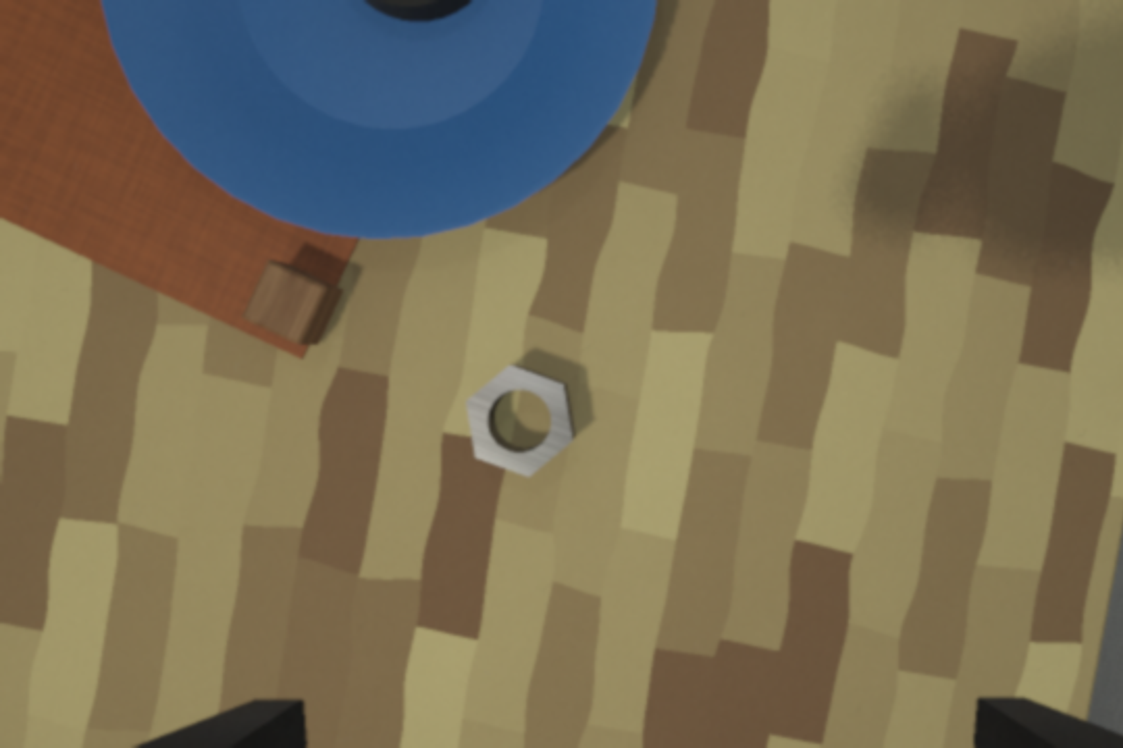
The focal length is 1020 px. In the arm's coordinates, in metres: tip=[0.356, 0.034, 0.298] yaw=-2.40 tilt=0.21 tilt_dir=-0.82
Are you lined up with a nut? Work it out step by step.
Nut: pixel (489, 433)
Spot straight below the gripper: (641, 469)
Gap right in the picture ≈ -0.059 m
Gap up in the picture ≈ 0.017 m
Picture right, in the arm's axes = (cos(yaw), sin(yaw)) = (cos(-2.40), sin(-2.40)) = (-0.737, -0.675)
Picture up, in the arm's axes = (-sin(yaw), cos(yaw)) = (0.675, -0.737)
Move = gap right · picture right + gap up · picture up = -0.059 · (-0.737, -0.675) + 0.017 · (0.675, -0.737) = (0.055, 0.027) m
New position = tip + move = (0.356, 0.034) + (0.055, 0.027) = (0.411, 0.061) m
Distance to move = √(0.055² + 0.027²) = 0.061 m
Lined up (within 0.02 m)? 0.061 ≥ 0.02, so no
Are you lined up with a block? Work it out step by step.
Block: pixel (292, 304)
Spot straight below the gripper: (641, 469)
Gap right in the picture ≈ -0.133 m
Gap up in the picture ≈ 0.066 m
Picture right, in the arm's axes = (cos(yaw), sin(yaw)) = (cos(-2.40), sin(-2.40)) = (-0.737, -0.675)
Picture up, in the arm's axes = (-sin(yaw), cos(yaw)) = (0.675, -0.737)
Move = gap right · picture right + gap up · picture up = -0.133 · (-0.737, -0.675) + 0.066 · (0.675, -0.737) = (0.143, 0.041) m
New position = tip + move = (0.356, 0.034) + (0.143, 0.041) = (0.499, 0.075) m
Distance to move = √(0.143² + 0.041²) = 0.149 m
Lined up (within 0.02 m)? 0.149 ≥ 0.02, so no
